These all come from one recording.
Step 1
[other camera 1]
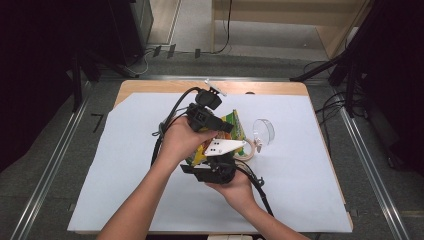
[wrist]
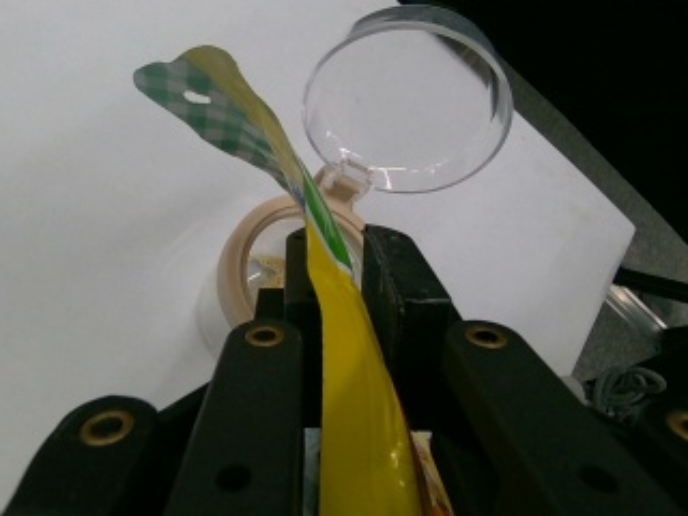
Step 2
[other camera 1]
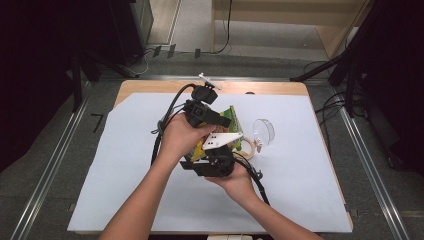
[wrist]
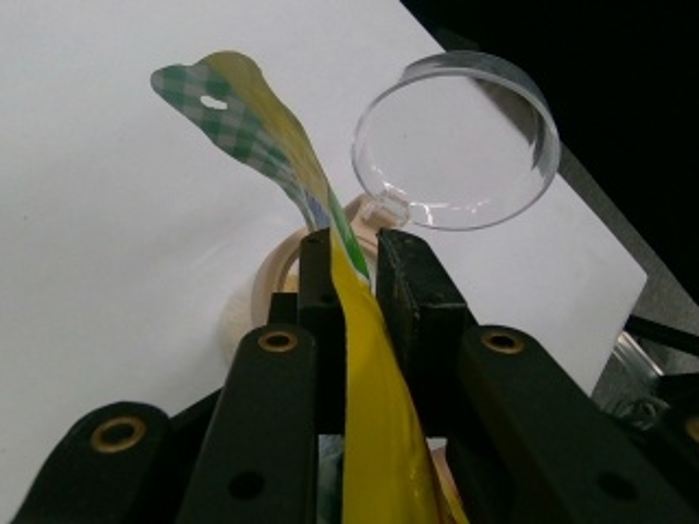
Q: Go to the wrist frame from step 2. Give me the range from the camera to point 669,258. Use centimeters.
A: 128.4 centimeters
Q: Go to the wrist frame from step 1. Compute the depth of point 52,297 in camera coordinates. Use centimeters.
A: 24.0 centimeters
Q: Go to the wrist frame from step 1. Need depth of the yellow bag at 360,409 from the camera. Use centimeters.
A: 7.3 centimeters
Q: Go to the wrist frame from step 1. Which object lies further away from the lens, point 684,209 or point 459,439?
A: Point 684,209
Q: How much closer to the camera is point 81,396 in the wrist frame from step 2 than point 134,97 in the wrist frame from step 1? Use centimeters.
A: 6.0 centimeters
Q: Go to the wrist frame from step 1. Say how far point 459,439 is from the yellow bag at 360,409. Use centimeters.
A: 1.6 centimeters
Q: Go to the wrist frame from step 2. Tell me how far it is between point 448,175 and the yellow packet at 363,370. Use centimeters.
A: 15.1 centimeters
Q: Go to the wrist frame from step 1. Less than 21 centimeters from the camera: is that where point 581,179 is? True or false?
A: False
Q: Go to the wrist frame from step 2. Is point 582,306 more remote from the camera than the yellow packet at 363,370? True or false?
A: True
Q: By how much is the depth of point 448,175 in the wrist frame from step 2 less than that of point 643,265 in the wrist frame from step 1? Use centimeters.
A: 130.8 centimeters
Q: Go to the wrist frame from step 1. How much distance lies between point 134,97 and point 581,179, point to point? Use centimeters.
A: 38.4 centimeters
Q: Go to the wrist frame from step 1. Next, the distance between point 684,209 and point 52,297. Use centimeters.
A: 143.9 centimeters
